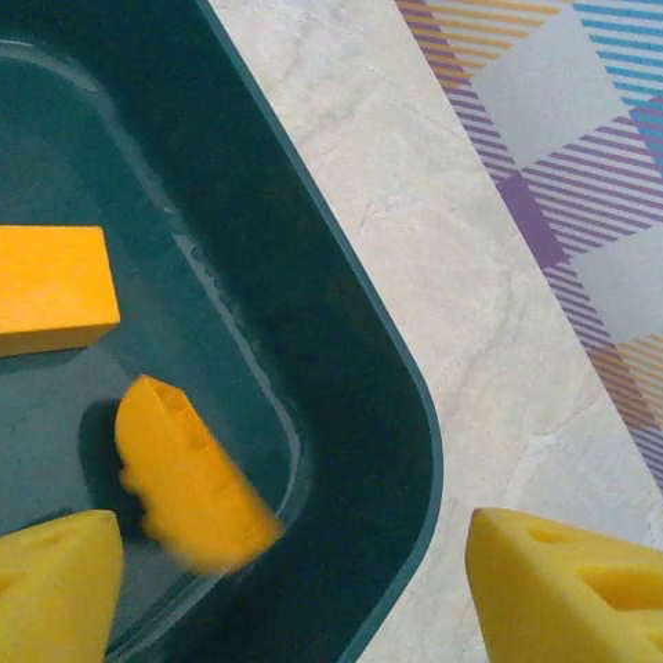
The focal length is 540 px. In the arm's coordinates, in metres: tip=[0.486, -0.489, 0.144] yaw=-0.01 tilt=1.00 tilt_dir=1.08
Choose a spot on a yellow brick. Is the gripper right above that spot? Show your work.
Yellow brick: at (35, 289)
Going straight down, the gripper lands at: (94, 546)
Offset right in the image: about -0.036 m
Offset up in the image: about 0.069 m
Image right, in the arm's axes = (cos(yaw), sin(yaw)) = (cos(-0.01), sin(-0.01)) = (1.000, -0.010)
Image up, in the arm's axes = (-sin(yaw), cos(yaw)) = (0.010, 1.000)
Move = offset right * image right + offset up * image up = -0.036 * (1.000, -0.010) + 0.069 * (0.010, 1.000) = (-0.035, 0.069) m
Target = tip + move = (0.486, -0.489) + (-0.035, 0.069) = (0.451, -0.420) m
Length of the move = sqrt((-0.035)^2 + 0.069^2) = 0.077 m
Lined up (within 0.02 m)? 0.077 >= 0.02, so no
